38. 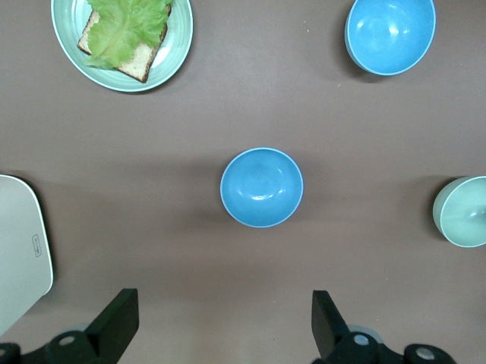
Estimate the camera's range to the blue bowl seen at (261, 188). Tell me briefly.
21 inches, roughly.
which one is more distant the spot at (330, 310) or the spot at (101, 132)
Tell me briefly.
The spot at (101, 132), I'd say.
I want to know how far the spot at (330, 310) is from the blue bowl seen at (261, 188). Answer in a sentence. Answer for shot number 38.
The distance is about 16 inches.
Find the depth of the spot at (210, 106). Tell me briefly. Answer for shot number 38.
Approximately 19 inches.
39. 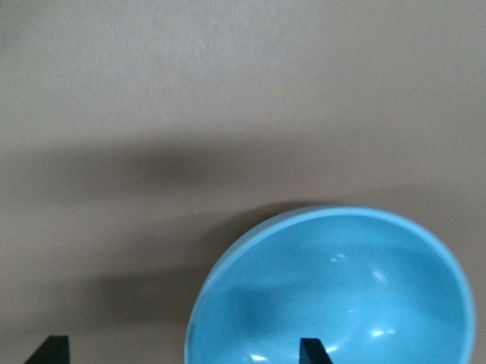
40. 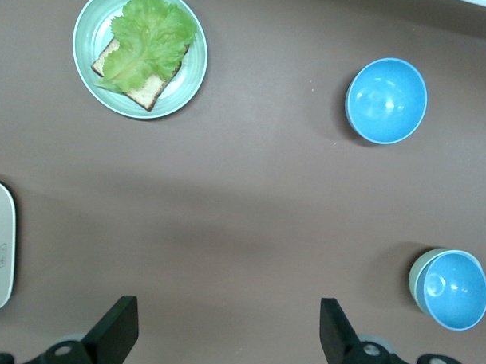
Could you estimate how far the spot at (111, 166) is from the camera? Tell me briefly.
Approximately 20 inches.
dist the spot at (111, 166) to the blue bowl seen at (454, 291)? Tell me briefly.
Around 26 inches.
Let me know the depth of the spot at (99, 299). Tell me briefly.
22 inches, roughly.
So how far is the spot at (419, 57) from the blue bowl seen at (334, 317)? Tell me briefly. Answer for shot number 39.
Looks like 6 inches.
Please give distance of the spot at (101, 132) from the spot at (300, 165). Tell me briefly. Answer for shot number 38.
approx 13 inches
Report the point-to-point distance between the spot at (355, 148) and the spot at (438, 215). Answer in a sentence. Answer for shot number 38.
That's roughly 8 inches.
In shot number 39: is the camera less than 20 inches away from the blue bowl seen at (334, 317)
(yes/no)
Yes
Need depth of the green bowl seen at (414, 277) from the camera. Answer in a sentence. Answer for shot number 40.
The depth is 22 inches.
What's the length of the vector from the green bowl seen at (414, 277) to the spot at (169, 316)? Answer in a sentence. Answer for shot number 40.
I'd say 18 inches.
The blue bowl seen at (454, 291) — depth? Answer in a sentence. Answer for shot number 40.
I'd estimate 23 inches.
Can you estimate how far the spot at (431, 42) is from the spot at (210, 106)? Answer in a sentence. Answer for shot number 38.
I'd say 15 inches.
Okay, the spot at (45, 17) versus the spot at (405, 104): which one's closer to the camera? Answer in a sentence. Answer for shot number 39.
The spot at (45, 17) is closer.
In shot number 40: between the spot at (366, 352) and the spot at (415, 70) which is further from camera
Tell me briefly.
the spot at (415, 70)
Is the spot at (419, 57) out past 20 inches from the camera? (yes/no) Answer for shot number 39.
No
